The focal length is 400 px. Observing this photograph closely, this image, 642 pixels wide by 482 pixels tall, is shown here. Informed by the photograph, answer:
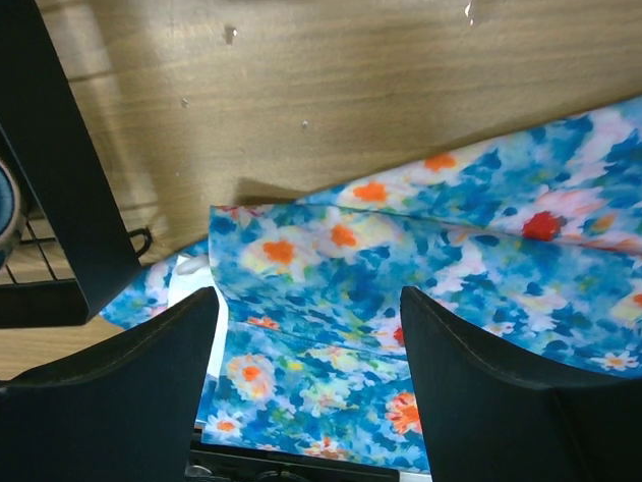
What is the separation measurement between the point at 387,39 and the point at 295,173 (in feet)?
0.280

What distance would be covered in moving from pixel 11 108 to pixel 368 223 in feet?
0.607

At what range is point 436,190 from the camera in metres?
0.210

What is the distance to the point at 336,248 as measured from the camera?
23.3 cm

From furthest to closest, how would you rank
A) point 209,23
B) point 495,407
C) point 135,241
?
point 135,241
point 209,23
point 495,407

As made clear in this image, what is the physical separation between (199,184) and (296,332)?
4.50 inches

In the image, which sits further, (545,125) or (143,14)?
(143,14)

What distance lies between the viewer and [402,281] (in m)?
0.238

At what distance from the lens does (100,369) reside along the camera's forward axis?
77 millimetres

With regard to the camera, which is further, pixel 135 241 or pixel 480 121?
pixel 135 241

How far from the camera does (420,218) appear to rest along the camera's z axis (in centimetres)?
22.8

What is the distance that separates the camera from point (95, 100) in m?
0.238

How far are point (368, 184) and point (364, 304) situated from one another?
0.069m

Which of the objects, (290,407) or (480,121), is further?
(290,407)

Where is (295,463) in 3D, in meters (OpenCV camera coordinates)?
(-0.023, 0.198, 0.353)

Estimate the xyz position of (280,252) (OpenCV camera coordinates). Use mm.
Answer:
(-23, 6, 225)

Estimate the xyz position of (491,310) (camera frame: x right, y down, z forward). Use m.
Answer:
(0.103, 0.042, 0.238)

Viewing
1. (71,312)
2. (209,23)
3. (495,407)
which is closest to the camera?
(495,407)

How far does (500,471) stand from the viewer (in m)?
0.069

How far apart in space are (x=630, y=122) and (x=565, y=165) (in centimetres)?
2.9

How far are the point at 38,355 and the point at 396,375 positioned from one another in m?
0.323

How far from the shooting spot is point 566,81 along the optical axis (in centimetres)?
18.6

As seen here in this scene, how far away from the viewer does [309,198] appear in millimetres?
234
